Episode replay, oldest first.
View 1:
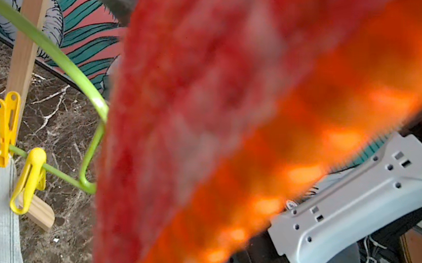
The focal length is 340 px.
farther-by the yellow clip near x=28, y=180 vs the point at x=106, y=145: 185 mm
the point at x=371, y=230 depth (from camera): 466 mm
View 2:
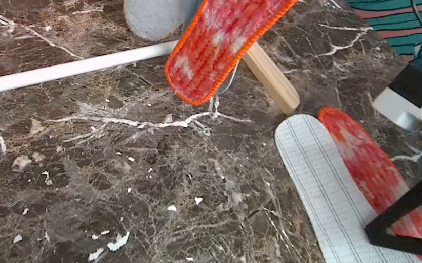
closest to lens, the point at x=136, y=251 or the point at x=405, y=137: the point at x=136, y=251
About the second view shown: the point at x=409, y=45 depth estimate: 720 mm
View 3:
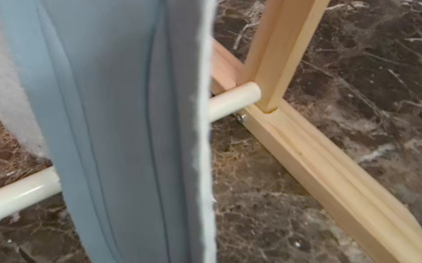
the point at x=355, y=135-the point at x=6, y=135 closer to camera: the point at x=6, y=135
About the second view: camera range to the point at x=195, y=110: 391 mm
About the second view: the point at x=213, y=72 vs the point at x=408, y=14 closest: the point at x=213, y=72
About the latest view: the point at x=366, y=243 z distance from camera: 208 mm
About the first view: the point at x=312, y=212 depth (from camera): 482 mm
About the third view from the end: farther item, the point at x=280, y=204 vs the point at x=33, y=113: the point at x=33, y=113
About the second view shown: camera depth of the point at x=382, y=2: 731 mm
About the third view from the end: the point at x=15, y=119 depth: 252 mm
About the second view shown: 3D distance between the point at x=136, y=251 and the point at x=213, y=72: 162 mm
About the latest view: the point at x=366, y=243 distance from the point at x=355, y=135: 78 mm
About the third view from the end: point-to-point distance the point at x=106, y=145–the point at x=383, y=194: 417 mm
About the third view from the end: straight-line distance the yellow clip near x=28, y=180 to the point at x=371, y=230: 381 mm
